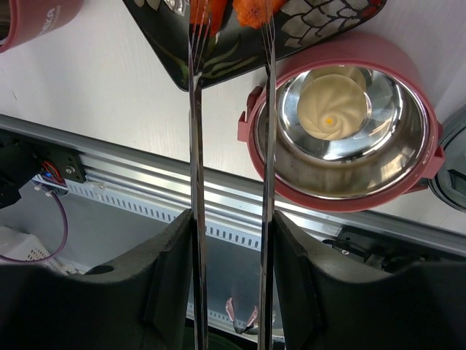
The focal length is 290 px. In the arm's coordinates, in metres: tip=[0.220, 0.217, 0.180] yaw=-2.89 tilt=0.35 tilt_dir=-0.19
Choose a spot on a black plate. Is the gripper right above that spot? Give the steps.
Black plate: at (304, 22)
Spot straight below the gripper: (288, 87)
Error right in the image: about 0.008 m
Error up in the image: about 0.059 m
Image right, in the arm's axes = (cos(yaw), sin(yaw)) = (cos(-2.89), sin(-2.89)) = (-0.969, -0.249)
Image up, in the arm's axes = (-sin(yaw), cos(yaw)) = (0.249, -0.969)
Move = error right * image right + error up * image up = 0.008 * (-0.969, -0.249) + 0.059 * (0.249, -0.969) = (0.007, -0.059) m
Goal = tip + move = (0.220, 0.217) + (0.007, -0.059) = (0.227, 0.158) m
Length of the move = sqrt(0.007^2 + (-0.059)^2) = 0.059 m
Lined up (within 0.02 m)? 0.059 >= 0.02, so no
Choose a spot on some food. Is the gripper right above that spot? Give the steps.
Food: at (332, 107)
Spot straight below the gripper: (288, 87)
Error right in the image: about 0.041 m
Error up in the image: about 0.003 m
Image right, in the arm's axes = (cos(yaw), sin(yaw)) = (cos(-2.89), sin(-2.89)) = (-0.969, -0.249)
Image up, in the arm's axes = (-sin(yaw), cos(yaw)) = (0.249, -0.969)
Move = error right * image right + error up * image up = 0.041 * (-0.969, -0.249) + 0.003 * (0.249, -0.969) = (-0.039, -0.013) m
Goal = tip + move = (0.220, 0.217) + (-0.039, -0.013) = (0.181, 0.204) m
Length of the move = sqrt((-0.039)^2 + (-0.013)^2) = 0.041 m
Lined up (within 0.02 m)? 0.041 >= 0.02, so no
